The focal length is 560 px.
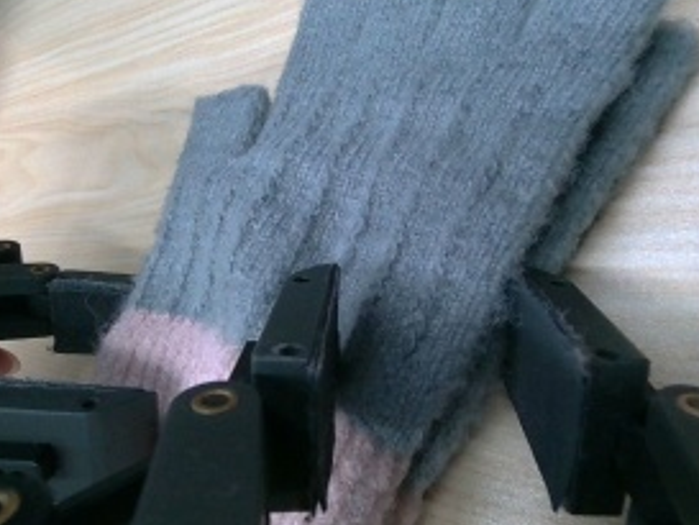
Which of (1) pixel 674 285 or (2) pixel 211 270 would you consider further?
(2) pixel 211 270

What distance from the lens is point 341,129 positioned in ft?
0.432

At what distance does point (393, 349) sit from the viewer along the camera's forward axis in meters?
0.111

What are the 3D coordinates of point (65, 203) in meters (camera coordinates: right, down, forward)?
(-0.124, -0.026, 0.247)

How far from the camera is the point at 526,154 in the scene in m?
0.105

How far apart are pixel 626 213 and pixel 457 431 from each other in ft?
0.173

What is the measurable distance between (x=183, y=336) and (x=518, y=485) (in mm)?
81

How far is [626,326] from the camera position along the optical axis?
0.098 meters

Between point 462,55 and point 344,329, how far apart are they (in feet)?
0.210

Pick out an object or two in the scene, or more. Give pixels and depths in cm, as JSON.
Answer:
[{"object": "grey glove", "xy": [428, 180], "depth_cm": 11.4}]

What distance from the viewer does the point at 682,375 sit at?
91mm

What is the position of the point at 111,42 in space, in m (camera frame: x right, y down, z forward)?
(-0.111, -0.103, 0.264)

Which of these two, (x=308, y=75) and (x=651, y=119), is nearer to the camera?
(x=651, y=119)

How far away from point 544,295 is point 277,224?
0.068 metres

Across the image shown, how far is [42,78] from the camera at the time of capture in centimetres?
30.5

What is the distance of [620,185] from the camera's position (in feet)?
0.346

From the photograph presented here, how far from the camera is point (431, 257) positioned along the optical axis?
110 mm
